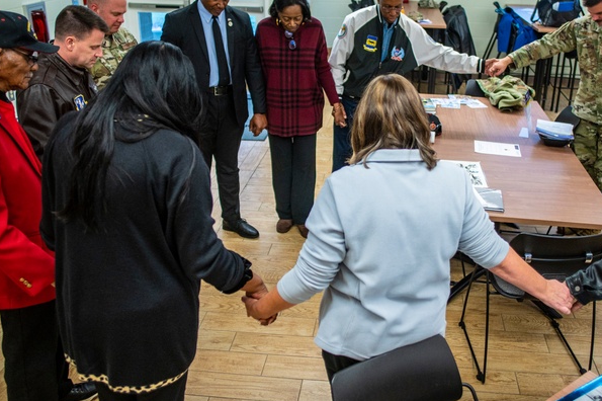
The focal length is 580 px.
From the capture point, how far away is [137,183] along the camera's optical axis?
146 centimetres

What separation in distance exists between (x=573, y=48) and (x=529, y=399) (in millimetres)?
2283

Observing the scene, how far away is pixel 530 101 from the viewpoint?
13.6 feet

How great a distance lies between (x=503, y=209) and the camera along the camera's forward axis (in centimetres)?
251

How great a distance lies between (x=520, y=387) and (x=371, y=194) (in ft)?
5.43

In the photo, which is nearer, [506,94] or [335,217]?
[335,217]

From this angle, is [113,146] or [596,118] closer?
[113,146]

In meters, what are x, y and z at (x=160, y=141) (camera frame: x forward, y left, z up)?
(1.48, 0.34, 0.15)

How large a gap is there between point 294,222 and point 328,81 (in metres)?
1.02

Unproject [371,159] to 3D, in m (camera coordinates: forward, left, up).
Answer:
(1.54, -0.19, 0.11)

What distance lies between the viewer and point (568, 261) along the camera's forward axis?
8.23 feet

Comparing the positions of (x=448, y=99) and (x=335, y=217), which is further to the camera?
(x=448, y=99)

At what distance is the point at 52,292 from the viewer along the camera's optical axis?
2102 millimetres

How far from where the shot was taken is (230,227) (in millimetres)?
4040

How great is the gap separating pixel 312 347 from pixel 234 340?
0.40 meters

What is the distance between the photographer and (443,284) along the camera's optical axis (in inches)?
64.1

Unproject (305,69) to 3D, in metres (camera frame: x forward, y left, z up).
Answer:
(3.53, -0.03, 0.80)

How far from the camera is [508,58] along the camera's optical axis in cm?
374

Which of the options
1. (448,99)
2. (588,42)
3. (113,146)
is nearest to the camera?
(113,146)

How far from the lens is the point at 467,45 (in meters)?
6.68

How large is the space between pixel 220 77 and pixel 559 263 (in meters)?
2.21

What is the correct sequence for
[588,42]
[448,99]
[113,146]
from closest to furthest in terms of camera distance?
[113,146] < [588,42] < [448,99]

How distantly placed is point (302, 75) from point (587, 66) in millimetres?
1805
